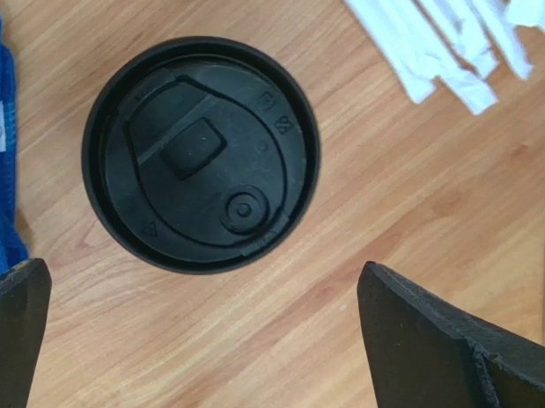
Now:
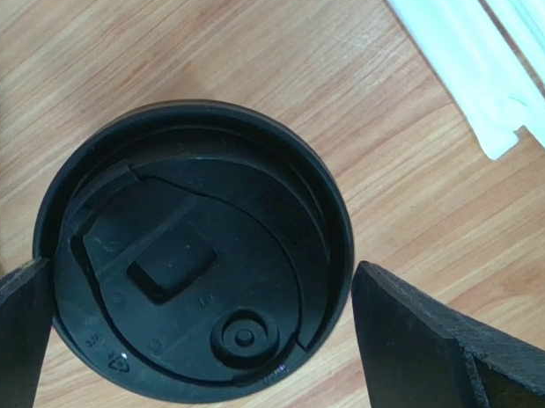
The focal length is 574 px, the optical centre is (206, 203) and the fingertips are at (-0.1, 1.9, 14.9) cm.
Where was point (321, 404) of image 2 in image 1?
[295, 321]
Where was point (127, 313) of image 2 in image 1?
[157, 188]
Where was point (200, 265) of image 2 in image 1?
[214, 150]
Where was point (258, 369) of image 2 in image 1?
[252, 235]
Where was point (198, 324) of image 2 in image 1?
[210, 197]
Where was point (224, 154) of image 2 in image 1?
[232, 66]
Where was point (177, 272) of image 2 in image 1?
[196, 156]
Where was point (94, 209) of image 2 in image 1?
[142, 100]
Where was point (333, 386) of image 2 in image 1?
[304, 304]
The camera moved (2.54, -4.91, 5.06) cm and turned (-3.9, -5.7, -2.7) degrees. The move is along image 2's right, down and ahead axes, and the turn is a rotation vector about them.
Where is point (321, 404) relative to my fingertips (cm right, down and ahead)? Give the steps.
In image 1: (295, 321)
Lens distortion: small
Without the rotation = (295, 321) rotated by (3.9, 5.7, 2.7) degrees = (348, 288)
Disparity in y = 288 - 404 = -116 px
Pixels from centre = 288 - 203 = 85 px
Depth = (focal length * move down - pixels from centre * move ahead) / disparity = (574 * (-4.91) - 85 * 5.06) / (-116) = (-2818.34 - 430.1) / (-116) = -3248.44 / (-116) = 28.0 cm
Right of the camera = (x - centre x) * depth / focal length = (321 - 206) * 28.0 / 574 = 5.6 cm
Down from the camera = (y - centre y) * depth / focal length = (404 - 203) * 28.0 / 574 = 9.8 cm
From the fingertips = (right, down, depth) - fingertips = (5.6, 9.8, 28.0) - (-0.1, 1.9, 14.9) = (5.7, 7.9, 13.1) cm
Between the fingers? no
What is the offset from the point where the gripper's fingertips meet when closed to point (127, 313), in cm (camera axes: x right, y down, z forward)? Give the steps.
In image 1: (157, 188)
Lens distortion: small
Without the rotation = (157, 188) rotated by (3.9, 5.7, 2.7) degrees = (216, 148)
Disparity in y = 148 - 313 = -165 px
Pixels from centre = 148 - 203 = -55 px
Depth = (focal length * move down - pixels from centre * move ahead) / disparity = (574 * (-4.91) - (-55) * 5.06) / (-165) = (-2818.34 - (-278.3)) / (-165) = -2540.04 / (-165) = 15.4 cm
Right of the camera = (x - centre x) * depth / focal length = (127 - 206) * 15.4 / 574 = -2.1 cm
Down from the camera = (y - centre y) * depth / focal length = (313 - 203) * 15.4 / 574 = 3.0 cm
From the fingertips = (right, down, depth) - fingertips = (-2.1, 3.0, 15.4) - (-0.1, 1.9, 14.9) = (-2.0, 1.1, 0.5) cm
Between the fingers? maybe
